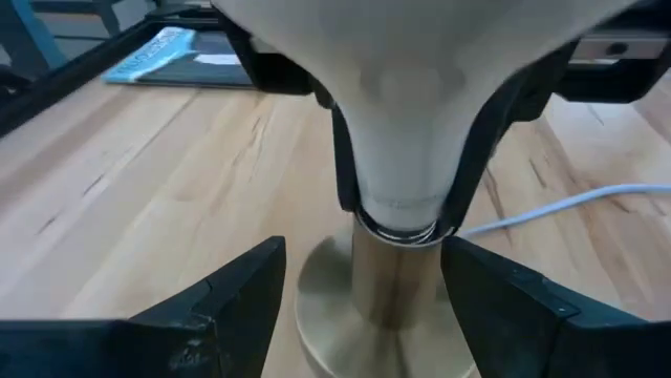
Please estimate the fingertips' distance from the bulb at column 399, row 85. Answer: 2.3 inches
